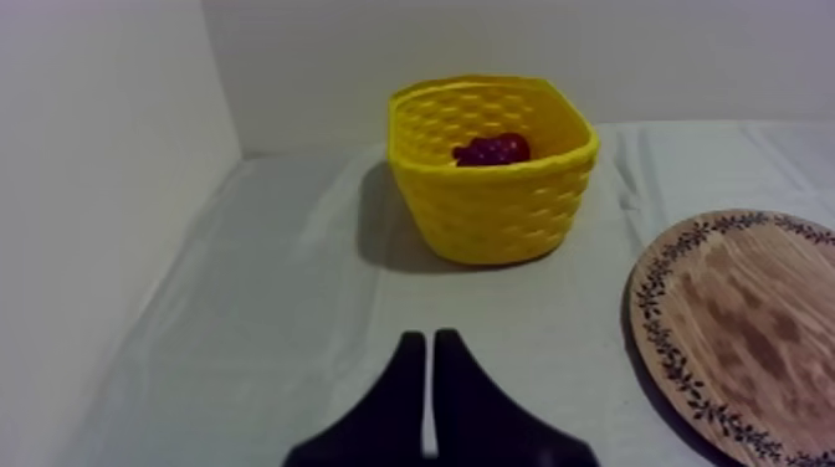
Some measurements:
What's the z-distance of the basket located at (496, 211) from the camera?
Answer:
0.401 m
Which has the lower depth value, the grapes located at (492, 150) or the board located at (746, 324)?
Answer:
The board
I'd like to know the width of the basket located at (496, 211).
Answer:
0.174 m
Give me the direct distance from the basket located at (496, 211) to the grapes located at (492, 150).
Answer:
0.142 m
